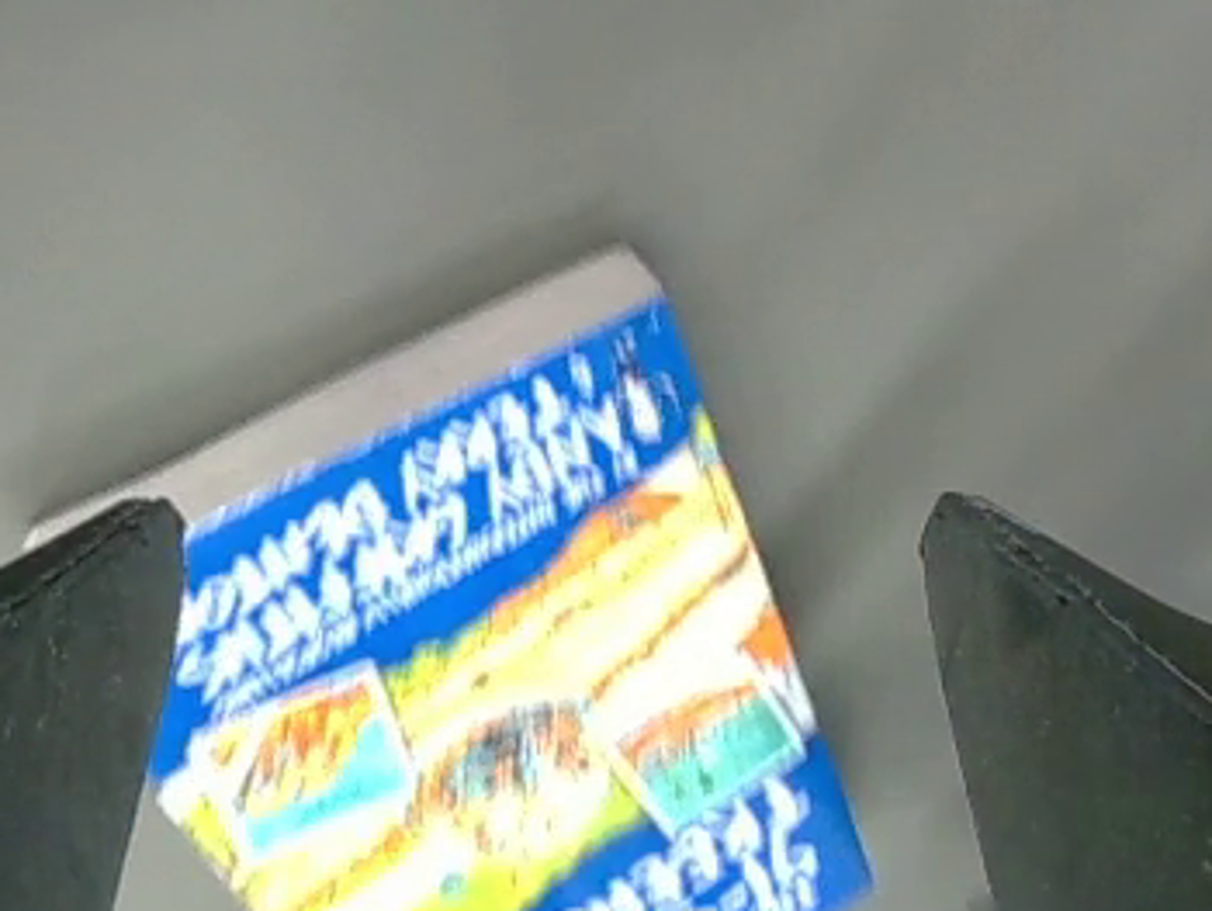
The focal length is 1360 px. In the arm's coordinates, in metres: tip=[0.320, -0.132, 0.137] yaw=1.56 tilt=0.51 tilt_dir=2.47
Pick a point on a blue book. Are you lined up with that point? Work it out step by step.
Blue book: at (489, 743)
Going straight down, the gripper lands at: (347, 178)
Error right in the image ~ 0.017 m
Error up in the image ~ -0.124 m
Image right, in the arm's axes = (cos(yaw), sin(yaw)) = (cos(1.56), sin(1.56)) = (0.011, 1.000)
Image up, in the arm's axes = (-sin(yaw), cos(yaw)) = (-1.000, 0.011)
Move = error right * image right + error up * image up = 0.017 * (0.011, 1.000) + (-0.124) * (-1.000, 0.011) = (0.124, 0.016) m
New position = tip + move = (0.320, -0.132) + (0.124, 0.016) = (0.444, -0.116) m
Length of the move = sqrt(0.124**2 + 0.016**2) = 0.125 m
Lined up (within 0.02 m)? 0.125 >= 0.02, so no
